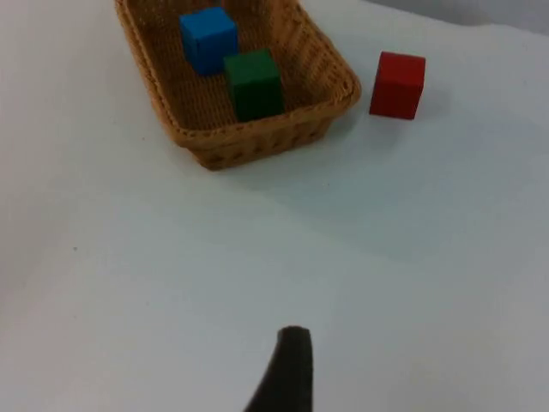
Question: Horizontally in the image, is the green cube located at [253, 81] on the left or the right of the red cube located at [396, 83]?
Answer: left

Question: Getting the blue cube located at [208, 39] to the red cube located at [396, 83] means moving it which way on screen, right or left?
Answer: right

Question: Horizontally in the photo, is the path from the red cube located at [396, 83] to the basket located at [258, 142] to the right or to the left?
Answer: left

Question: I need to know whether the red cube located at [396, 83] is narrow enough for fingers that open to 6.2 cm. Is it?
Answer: yes

